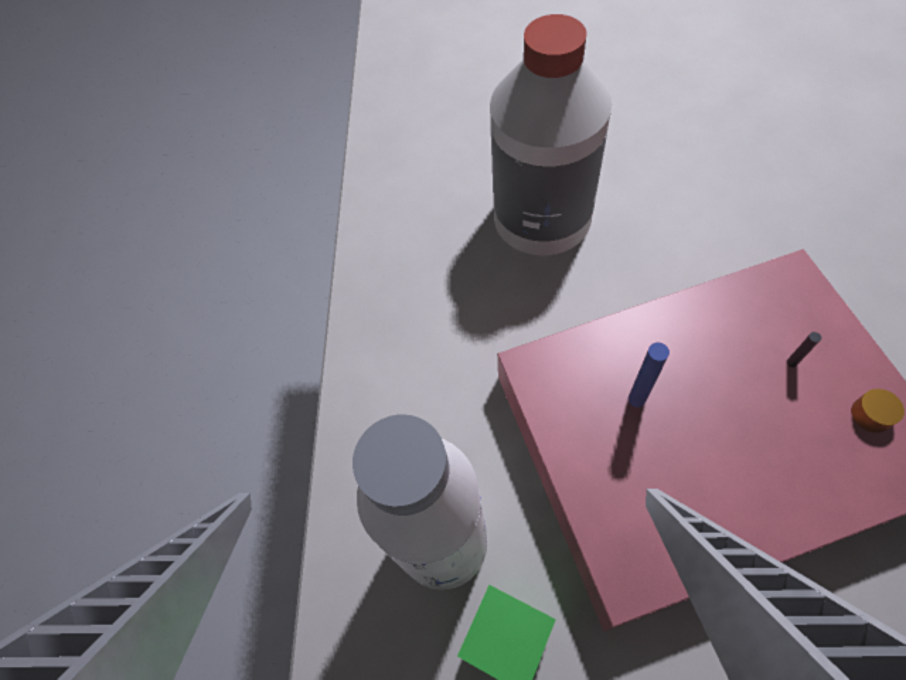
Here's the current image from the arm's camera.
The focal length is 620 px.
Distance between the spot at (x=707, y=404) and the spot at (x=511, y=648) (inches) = 6
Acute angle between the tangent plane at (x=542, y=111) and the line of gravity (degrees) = 36
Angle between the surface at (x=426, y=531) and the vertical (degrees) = 20
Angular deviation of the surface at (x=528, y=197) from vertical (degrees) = 0
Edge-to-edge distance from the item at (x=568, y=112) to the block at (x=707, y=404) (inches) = 3
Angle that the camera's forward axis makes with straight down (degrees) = 29
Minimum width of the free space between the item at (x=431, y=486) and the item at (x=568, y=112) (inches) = 6
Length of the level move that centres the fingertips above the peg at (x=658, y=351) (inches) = 5
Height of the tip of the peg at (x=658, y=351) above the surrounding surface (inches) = 2
